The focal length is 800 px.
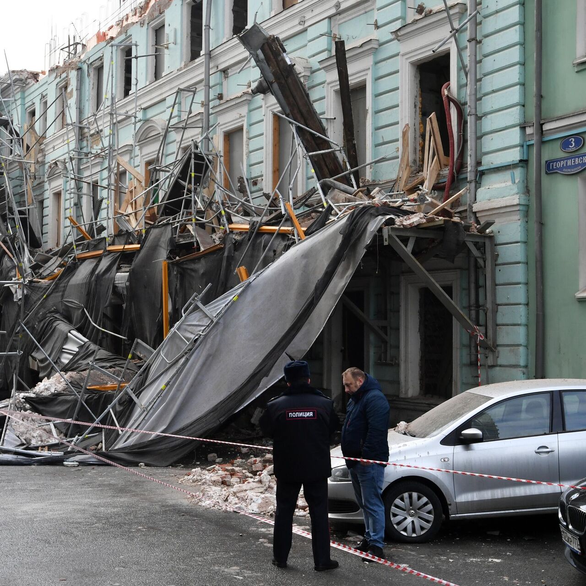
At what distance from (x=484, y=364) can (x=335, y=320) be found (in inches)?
160

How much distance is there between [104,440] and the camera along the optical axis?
1152 centimetres

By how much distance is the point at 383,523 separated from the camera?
21.1ft

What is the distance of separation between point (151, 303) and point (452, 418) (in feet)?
27.5

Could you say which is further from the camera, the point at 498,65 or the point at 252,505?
the point at 498,65

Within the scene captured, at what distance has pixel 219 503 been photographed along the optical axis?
8.36 metres

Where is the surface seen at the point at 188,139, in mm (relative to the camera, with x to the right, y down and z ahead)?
(-2650, -3909, 20375)

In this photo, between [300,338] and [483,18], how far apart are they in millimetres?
5782

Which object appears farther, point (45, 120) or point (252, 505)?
point (45, 120)

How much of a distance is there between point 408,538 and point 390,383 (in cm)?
711

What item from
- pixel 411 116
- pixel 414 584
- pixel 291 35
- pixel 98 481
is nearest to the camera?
pixel 414 584

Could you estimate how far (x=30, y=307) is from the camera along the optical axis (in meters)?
18.3

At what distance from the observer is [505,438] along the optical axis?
718 centimetres

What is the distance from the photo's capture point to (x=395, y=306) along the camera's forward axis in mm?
13977

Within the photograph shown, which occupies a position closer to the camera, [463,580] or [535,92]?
[463,580]

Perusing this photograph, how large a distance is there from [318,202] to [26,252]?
986 centimetres

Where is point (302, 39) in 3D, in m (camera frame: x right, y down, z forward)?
(0.19, -5.25, 16.58)

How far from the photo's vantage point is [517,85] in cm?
1184

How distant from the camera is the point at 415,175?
1338 cm

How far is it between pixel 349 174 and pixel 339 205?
6.77 ft

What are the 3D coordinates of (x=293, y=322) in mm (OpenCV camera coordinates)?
(9, 399, 10812)

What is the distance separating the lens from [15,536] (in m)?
6.84

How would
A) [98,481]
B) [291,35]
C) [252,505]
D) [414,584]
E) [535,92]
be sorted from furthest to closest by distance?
[291,35] → [535,92] → [98,481] → [252,505] → [414,584]
